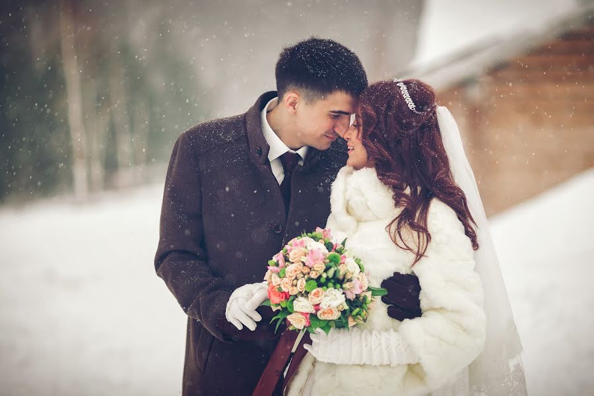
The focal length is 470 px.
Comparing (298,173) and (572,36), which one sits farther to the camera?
(572,36)

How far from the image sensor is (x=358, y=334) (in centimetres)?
206

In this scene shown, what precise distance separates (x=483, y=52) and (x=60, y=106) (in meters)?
13.1

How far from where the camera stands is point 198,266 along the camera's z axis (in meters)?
2.47

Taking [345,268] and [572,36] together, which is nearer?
[345,268]

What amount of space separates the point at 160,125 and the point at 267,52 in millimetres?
4795

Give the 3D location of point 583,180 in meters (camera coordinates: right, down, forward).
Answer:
(4.55, -0.28, 7.51)

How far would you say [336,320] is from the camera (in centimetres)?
194

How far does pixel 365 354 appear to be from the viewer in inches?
79.4

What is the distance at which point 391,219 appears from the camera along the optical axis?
7.14 ft

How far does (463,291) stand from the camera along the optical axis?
1.93 meters

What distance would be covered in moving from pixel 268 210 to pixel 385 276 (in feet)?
2.56

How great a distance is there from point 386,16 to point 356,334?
39.5 feet

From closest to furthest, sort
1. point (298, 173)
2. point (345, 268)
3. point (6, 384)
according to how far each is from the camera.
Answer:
point (345, 268) < point (298, 173) < point (6, 384)

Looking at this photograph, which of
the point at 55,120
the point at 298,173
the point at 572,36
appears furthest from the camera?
the point at 55,120

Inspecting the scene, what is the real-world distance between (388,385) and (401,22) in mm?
12433

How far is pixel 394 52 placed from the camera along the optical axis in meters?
12.3

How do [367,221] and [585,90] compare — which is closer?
[367,221]

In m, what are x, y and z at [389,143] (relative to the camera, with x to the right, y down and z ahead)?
(0.43, -0.25, 2.20)

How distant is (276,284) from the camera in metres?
1.90

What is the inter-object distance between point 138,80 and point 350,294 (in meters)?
16.3

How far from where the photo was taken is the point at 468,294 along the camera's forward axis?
6.33ft

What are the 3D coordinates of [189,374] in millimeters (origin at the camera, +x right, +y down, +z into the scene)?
(-610, 1004, 2689)
